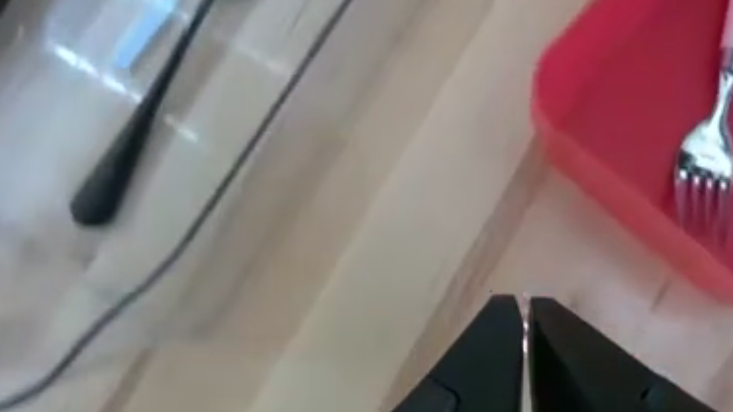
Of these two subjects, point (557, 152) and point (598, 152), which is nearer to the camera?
point (557, 152)

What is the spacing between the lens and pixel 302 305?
262 millimetres

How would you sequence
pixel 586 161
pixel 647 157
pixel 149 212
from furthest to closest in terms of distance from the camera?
pixel 149 212 → pixel 647 157 → pixel 586 161

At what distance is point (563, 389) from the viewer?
7.6cm

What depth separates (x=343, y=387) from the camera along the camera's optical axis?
0.26 m

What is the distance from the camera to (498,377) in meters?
0.07

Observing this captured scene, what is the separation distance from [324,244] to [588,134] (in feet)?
0.39

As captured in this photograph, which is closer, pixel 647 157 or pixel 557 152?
pixel 557 152

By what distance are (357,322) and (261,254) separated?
4.8cm

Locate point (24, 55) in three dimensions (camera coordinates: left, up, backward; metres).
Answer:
(0.144, 0.064, -0.295)

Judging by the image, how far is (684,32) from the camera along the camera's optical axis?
25.1 cm

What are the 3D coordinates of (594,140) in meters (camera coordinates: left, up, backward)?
(-0.094, 0.027, -0.251)

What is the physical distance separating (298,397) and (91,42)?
6.86 inches

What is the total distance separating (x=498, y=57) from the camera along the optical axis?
0.26 metres

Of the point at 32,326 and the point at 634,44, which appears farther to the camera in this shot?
the point at 32,326

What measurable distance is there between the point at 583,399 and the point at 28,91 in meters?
0.29

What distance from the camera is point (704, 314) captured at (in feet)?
0.77

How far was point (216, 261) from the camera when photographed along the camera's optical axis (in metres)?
0.27

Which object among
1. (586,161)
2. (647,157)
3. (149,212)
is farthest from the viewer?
(149,212)

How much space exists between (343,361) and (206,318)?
58 millimetres

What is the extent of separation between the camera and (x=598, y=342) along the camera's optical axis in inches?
3.21

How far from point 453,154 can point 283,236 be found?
0.254 feet

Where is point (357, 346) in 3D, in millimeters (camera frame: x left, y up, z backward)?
(3, -56, -256)
